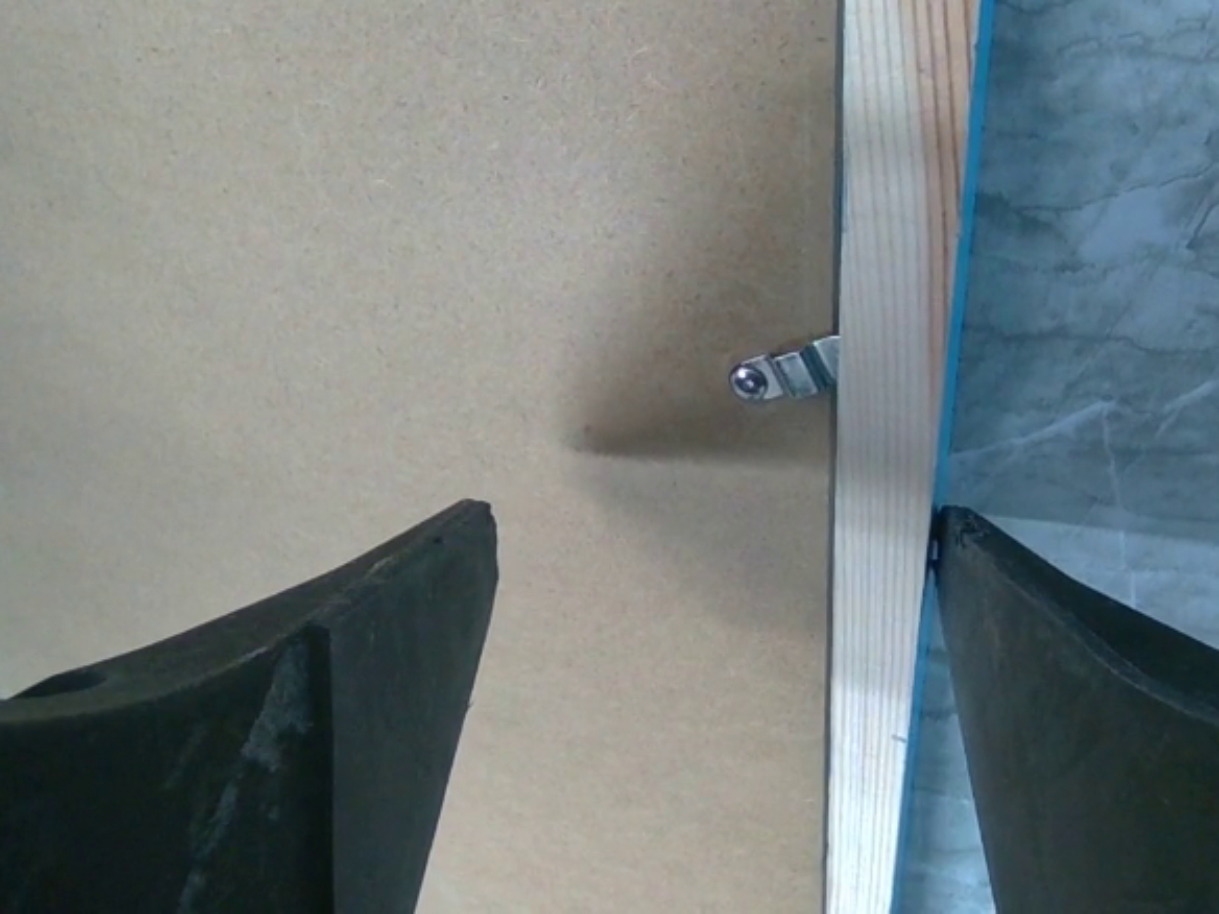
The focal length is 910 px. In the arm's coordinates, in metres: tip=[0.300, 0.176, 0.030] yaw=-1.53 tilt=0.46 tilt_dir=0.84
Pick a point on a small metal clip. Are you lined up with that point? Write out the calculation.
Small metal clip: pixel (787, 372)
Going straight down, the gripper lands at: (741, 476)
Error right in the image ≈ 0.008 m
Error up in the image ≈ 0.022 m
Image right, in the arm's axes = (cos(yaw), sin(yaw)) = (cos(-1.53), sin(-1.53)) = (0.041, -0.999)
Image up, in the arm's axes = (-sin(yaw), cos(yaw)) = (0.999, 0.041)
Move = error right * image right + error up * image up = 0.008 * (0.041, -0.999) + 0.022 * (0.999, 0.041) = (0.022, -0.007) m
Goal = tip + move = (0.300, 0.176) + (0.022, -0.007) = (0.322, 0.169) m
Length of the move = sqrt(0.022^2 + (-0.007)^2) = 0.023 m
Lined up (within 0.02 m)? 0.023 >= 0.02, so no
